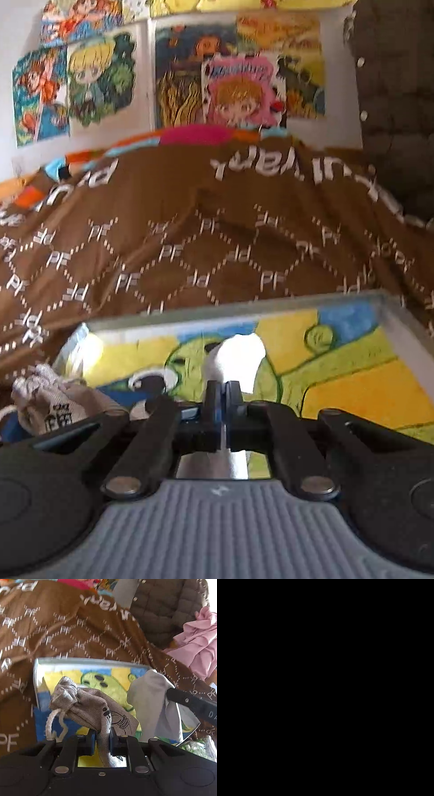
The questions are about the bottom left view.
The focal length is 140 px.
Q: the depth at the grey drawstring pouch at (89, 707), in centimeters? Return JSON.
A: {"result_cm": 13.4}
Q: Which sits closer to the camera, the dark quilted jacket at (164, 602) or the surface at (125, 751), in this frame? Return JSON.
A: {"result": "surface at (125, 751)"}
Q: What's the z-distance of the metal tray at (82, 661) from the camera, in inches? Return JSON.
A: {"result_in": 12.7}
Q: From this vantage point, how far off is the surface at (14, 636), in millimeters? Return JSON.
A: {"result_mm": 258}
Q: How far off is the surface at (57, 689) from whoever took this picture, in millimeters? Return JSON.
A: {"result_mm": 130}
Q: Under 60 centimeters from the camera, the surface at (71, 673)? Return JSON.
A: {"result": true}
